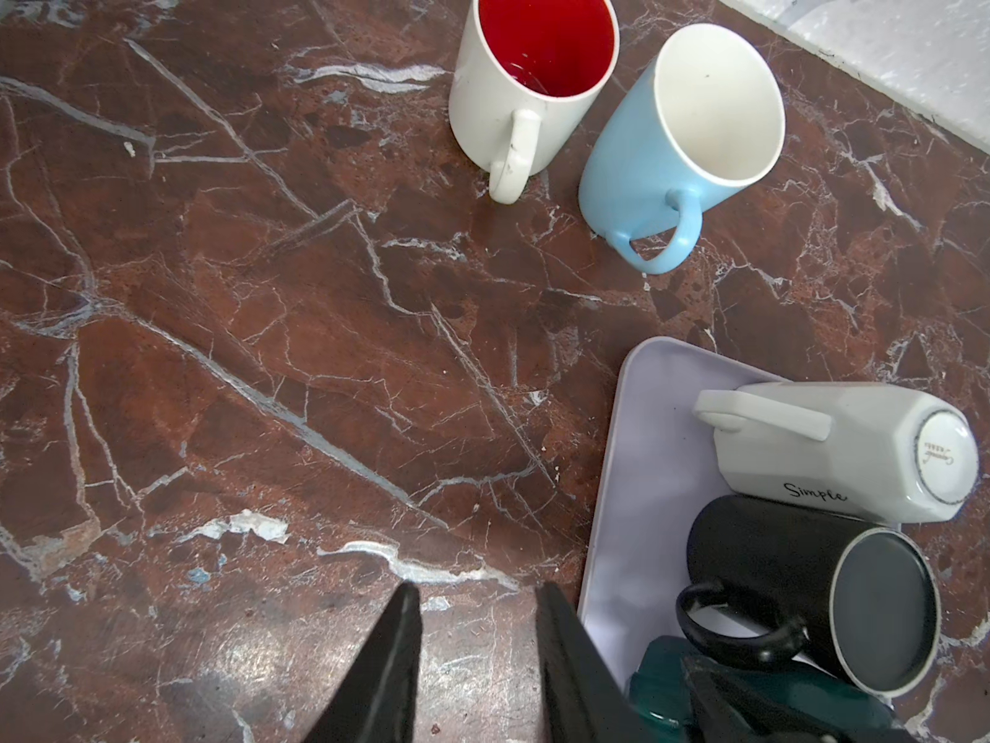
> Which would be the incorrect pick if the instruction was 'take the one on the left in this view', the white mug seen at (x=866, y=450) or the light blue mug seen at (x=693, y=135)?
the white mug
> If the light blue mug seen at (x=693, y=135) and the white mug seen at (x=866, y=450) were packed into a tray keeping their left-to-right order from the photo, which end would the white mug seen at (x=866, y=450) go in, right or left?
right
